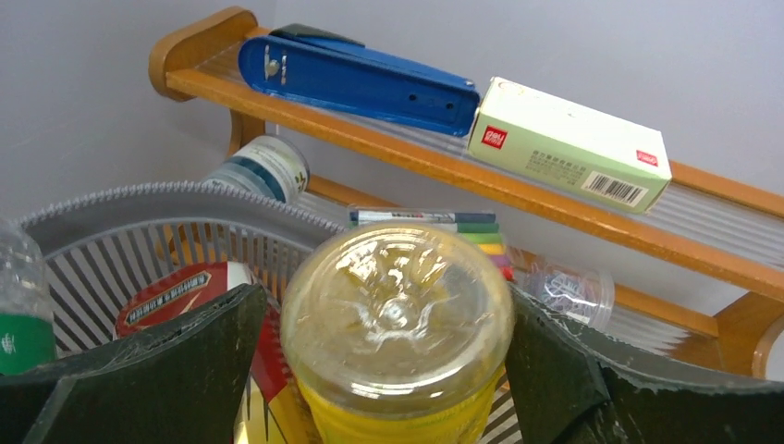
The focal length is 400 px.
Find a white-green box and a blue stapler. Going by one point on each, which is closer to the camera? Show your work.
White-green box: at (569, 143), depth ≈ 22.3 cm
Blue stapler: at (361, 79), depth ≈ 26.0 cm
Depths: 22.3 < 26.0
Closer to the camera: white-green box
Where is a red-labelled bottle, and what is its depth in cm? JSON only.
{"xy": [185, 296], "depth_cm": 16.3}
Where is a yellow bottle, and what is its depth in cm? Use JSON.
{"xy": [398, 310], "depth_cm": 10.7}
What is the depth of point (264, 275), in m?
0.20
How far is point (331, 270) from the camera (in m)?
0.11
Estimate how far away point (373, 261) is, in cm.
11.5
